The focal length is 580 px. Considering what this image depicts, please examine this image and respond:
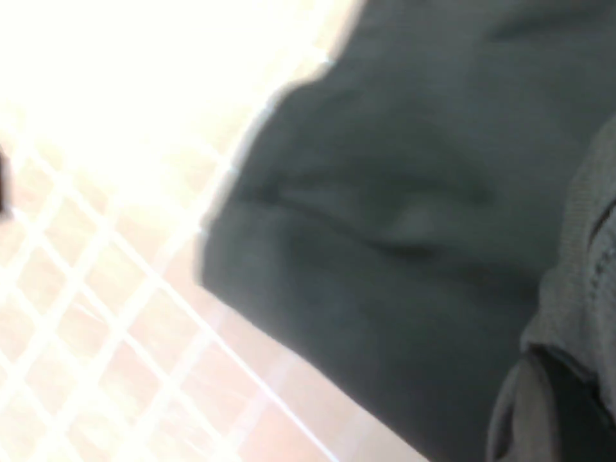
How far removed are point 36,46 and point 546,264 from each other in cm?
38.4

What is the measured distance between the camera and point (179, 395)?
331 mm

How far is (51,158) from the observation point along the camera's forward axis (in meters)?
0.413

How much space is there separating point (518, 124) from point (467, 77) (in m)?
0.036

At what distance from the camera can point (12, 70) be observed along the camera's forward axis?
0.448 m

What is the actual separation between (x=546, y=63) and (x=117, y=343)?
283 mm

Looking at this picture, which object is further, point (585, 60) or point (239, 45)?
point (239, 45)

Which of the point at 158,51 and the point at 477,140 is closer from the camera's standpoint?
the point at 477,140

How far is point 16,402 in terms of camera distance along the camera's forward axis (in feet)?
1.298

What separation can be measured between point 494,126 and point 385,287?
0.299 ft

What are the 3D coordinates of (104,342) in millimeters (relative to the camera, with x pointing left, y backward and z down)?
(123, -365, 68)

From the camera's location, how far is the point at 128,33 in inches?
15.55

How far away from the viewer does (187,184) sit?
0.351 meters

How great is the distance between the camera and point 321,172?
1.009 feet

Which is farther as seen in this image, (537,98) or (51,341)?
(51,341)

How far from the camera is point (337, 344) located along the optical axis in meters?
0.288

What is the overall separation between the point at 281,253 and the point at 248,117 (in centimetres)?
8.2

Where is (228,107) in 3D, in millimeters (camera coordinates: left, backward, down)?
(46, -345, -72)

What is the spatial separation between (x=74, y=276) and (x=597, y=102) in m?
0.319

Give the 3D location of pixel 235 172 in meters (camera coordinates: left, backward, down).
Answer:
(0.041, -0.336, -0.033)

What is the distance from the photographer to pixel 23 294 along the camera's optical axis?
1.335 feet
